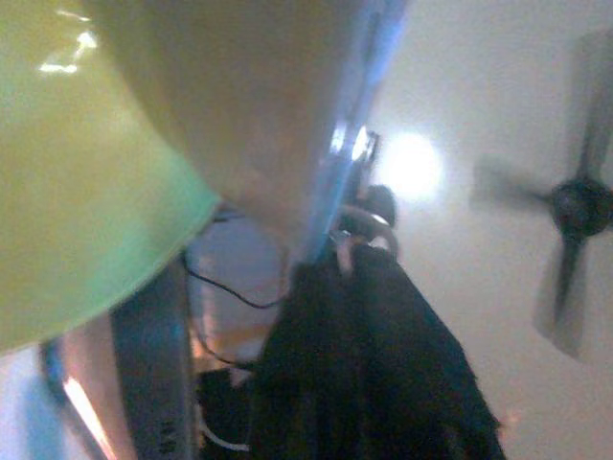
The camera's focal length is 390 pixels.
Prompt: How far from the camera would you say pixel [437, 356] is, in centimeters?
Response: 6.0

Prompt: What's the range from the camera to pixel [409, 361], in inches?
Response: 2.4

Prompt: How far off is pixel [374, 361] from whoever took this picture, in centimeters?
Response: 6.4

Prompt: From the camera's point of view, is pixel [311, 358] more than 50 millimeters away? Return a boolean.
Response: true

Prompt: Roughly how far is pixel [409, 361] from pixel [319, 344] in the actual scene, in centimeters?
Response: 1.5

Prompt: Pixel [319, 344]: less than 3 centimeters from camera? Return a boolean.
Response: false

